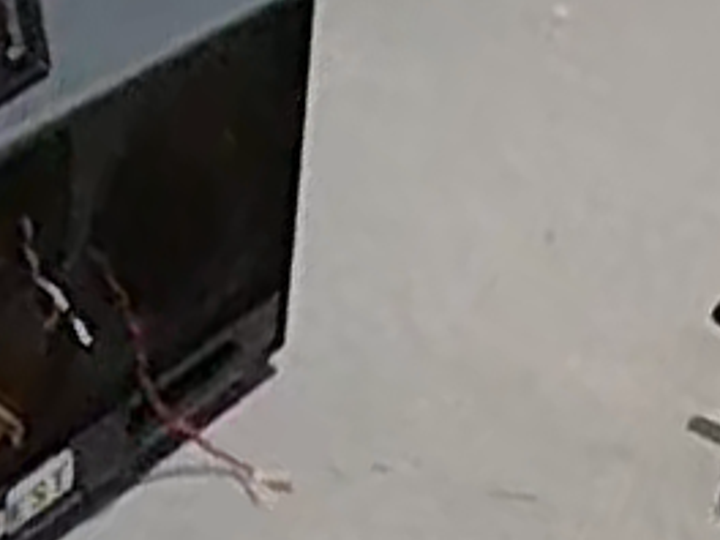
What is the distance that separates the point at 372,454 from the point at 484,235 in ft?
0.829

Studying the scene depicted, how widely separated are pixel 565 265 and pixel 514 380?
0.131 metres

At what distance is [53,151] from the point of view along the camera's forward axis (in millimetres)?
1038

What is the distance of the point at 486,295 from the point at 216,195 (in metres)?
0.309

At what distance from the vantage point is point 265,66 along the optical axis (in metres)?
1.136

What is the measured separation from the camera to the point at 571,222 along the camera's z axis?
1.494 metres

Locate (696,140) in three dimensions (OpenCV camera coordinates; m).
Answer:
(0.286, -0.110, 1.636)

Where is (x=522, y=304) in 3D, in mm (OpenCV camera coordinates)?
(117, 25, 1394)

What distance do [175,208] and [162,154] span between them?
0.124ft

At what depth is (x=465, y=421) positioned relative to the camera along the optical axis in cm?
131.8

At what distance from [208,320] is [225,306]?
1.3 centimetres

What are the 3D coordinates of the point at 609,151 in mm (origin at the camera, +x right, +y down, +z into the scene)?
(207, -98, 1601)

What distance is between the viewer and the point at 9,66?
3.270 ft

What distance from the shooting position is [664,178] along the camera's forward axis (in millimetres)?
1547

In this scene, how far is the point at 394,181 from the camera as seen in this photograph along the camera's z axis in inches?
58.57

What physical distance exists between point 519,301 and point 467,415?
0.115 meters

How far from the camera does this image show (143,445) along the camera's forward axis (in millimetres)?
1177

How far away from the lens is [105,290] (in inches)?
43.25
